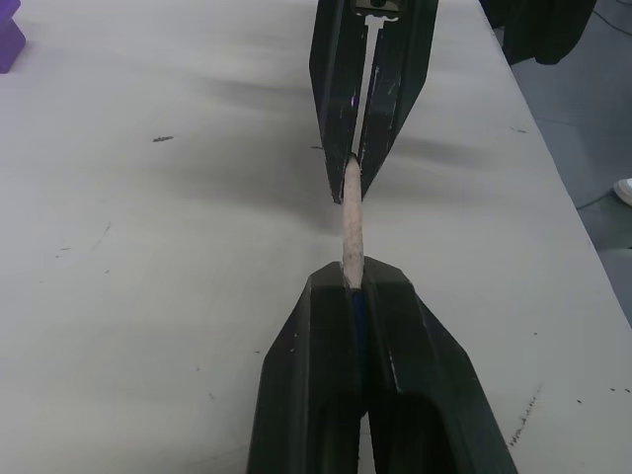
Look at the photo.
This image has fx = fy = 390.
[request] Is the distance from the camera to the surface at (383, 355) smaller than the distance from the camera to the surface at (354, 130)? Return a boolean.
[reply] true
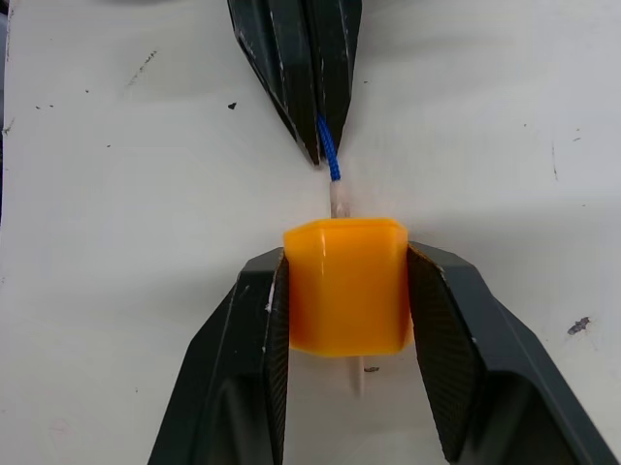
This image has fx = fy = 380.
[request] Is the distance from the camera to the surface at (617, 168) smaller than the distance from the camera to the orange block located at (346, 283)? Return a boolean.
[reply] false
